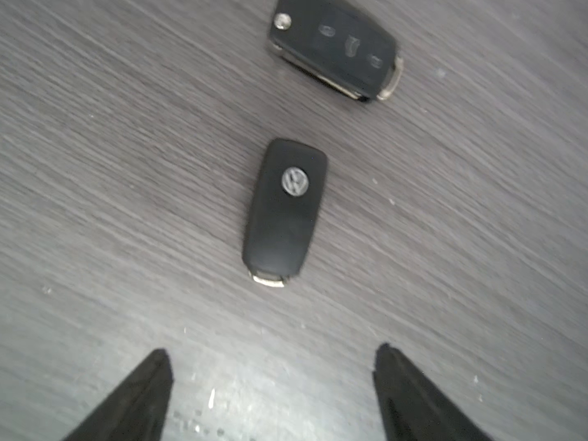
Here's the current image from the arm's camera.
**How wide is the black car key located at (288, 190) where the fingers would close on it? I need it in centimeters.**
About 3.1 centimeters, judging by the image.

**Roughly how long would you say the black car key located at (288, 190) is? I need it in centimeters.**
Around 7.0 centimeters long.

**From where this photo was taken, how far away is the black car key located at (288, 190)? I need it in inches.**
It's roughly 5.1 inches from the lens.

